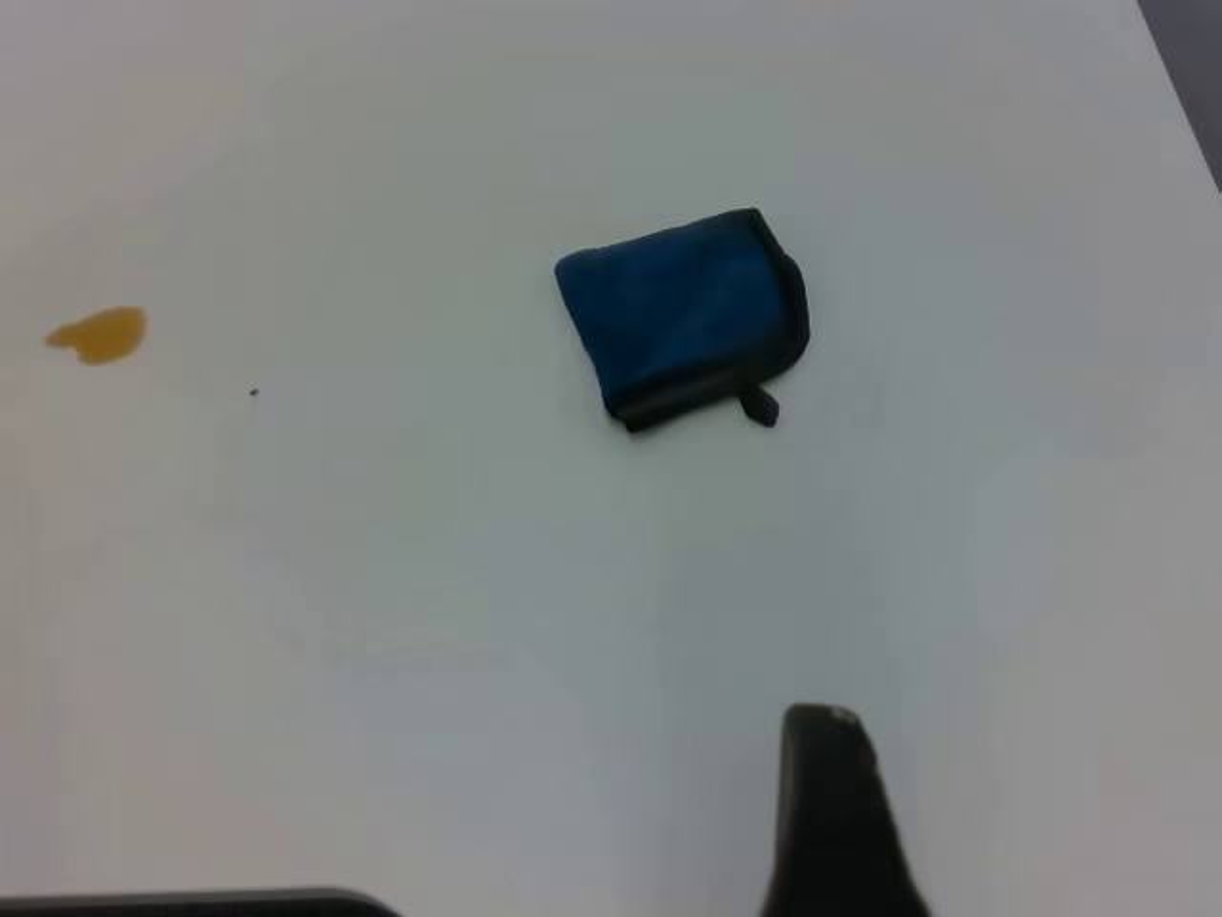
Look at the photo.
Question: Let's figure out how wide the dark blue rag is. In inches, please.
Answer: Around 4.4 inches across.

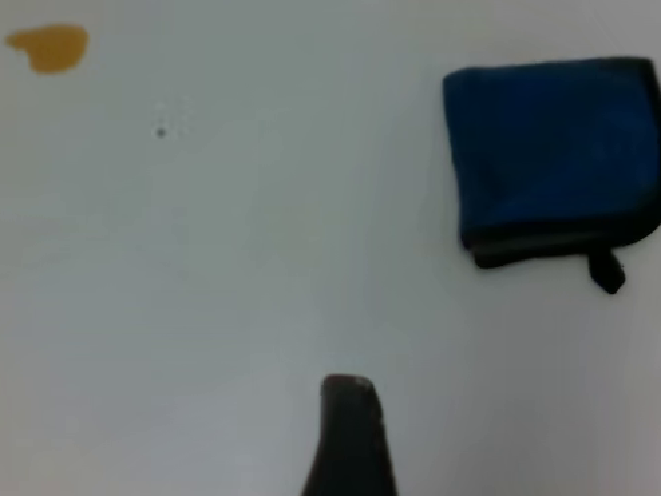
Question: Let's figure out how wide the stain @ (54, 48) is. In inches, please.
Answer: Around 1.8 inches across.

